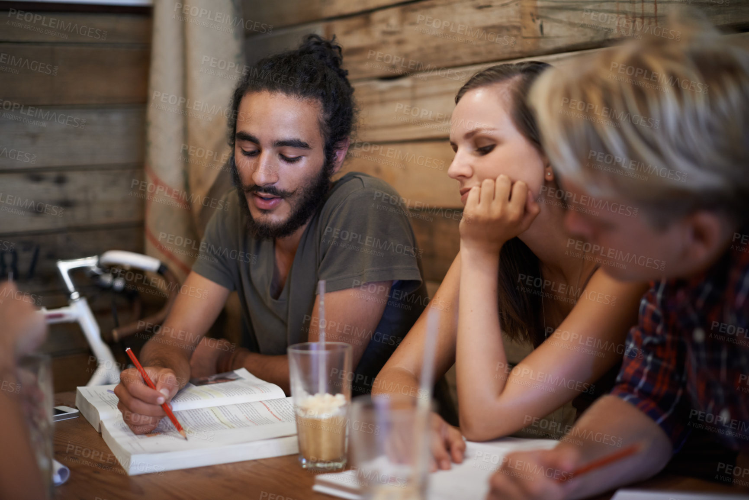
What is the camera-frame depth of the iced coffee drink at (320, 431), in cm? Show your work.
Edges: (320, 393), (320, 469)
Actual size parallel to the image plane ~ 9.7 cm
Size in pixels = 469 - 393 = 76 px
Focal length ~ 630 px
Distance from the camera = focal length * actual size / size in pixels = 630 * 9.7 / 76 = 80.4 cm
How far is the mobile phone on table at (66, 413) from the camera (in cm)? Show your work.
Edges: (53, 416), (79, 411)
Actual size parallel to the image plane ~ 4.7 cm
Size in pixels = sqrt((79 - 53)**2 + (416 - 411)**2) = 26 px
Distance from the camera = focal length * actual size / size in pixels = 630 * 4.7 / 26 = 113.9 cm
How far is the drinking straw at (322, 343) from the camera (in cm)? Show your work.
Edges: (321, 280), (322, 393)
Actual size parallel to the image plane ~ 14.5 cm
Size in pixels = sqrt((322 - 321)**2 + (393 - 280)**2) = 113 px
Distance from the camera = focal length * actual size / size in pixels = 630 * 14.5 / 113 = 80.8 cm
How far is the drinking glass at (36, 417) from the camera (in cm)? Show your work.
Edges: (34, 354), (47, 497)
Actual size parallel to the image plane ~ 14.7 cm
Size in pixels = sqrt((47 - 34)**2 + (497 - 354)**2) = 144 px
Distance from the camera = focal length * actual size / size in pixels = 630 * 14.7 / 144 = 64.3 cm
